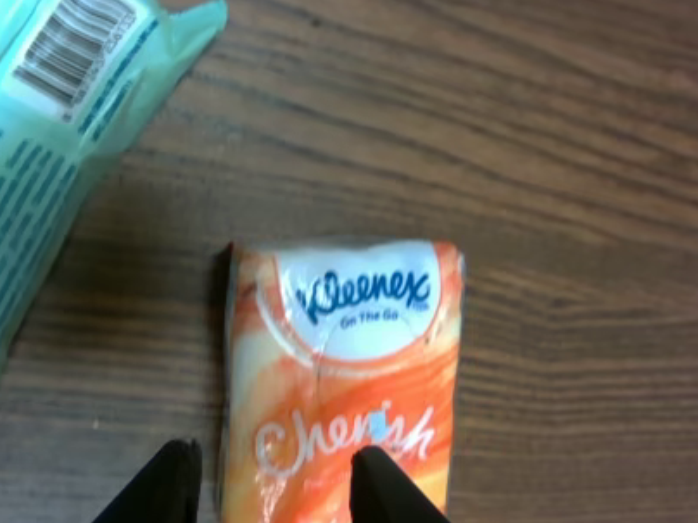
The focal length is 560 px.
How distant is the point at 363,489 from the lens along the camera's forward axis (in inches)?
3.47

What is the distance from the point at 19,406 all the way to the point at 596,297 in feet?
0.54

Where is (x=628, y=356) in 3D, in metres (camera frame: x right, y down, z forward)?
(0.087, 0.030, 0.188)

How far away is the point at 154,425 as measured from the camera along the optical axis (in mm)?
132

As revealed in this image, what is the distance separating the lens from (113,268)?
0.12 meters

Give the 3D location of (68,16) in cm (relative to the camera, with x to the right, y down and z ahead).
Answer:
(-5.2, -4.6, 9.9)

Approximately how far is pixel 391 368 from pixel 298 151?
0.188 feet

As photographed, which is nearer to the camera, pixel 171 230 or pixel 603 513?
pixel 171 230

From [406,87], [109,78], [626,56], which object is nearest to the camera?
[109,78]

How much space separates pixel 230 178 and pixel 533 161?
87 millimetres

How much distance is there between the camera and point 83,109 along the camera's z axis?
99mm

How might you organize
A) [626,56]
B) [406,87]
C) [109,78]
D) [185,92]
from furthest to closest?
1. [626,56]
2. [406,87]
3. [185,92]
4. [109,78]

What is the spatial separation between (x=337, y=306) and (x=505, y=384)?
77 millimetres

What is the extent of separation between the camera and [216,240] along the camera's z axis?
133 millimetres

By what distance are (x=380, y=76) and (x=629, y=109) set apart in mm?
82

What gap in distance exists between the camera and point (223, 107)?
13.1 cm

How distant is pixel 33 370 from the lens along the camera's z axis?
0.392ft

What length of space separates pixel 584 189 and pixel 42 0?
0.15 m

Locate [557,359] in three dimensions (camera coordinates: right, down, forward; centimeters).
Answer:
(6.2, 3.0, 17.7)

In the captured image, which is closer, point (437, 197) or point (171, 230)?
point (171, 230)

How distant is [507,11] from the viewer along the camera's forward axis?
15.9cm

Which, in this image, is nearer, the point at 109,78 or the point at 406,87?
the point at 109,78

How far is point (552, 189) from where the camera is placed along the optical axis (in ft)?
0.56
